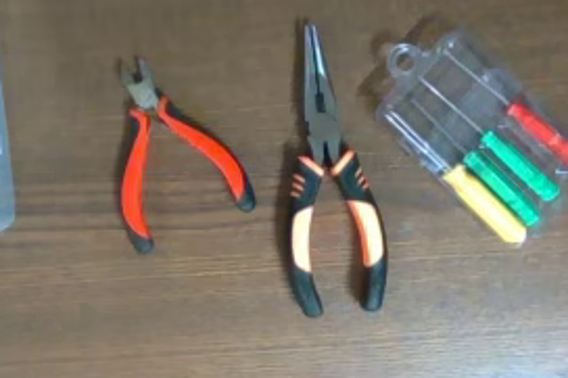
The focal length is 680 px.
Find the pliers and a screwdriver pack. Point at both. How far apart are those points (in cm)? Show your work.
Pliers: at (151, 101), depth ~ 39.6 cm
Screwdriver pack: at (485, 138), depth ~ 39.5 cm
Offset across the image ~ 19.6 cm
Depth offset = 39.6 - 39.5 = 0.1 cm
Total distance = sqrt(offset across the image**2 + depth offset**2) = sqrt(19.6**2 + 0.1**2) = 19.6 cm
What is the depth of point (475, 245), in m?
0.400
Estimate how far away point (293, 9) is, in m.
0.410
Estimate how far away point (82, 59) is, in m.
0.407
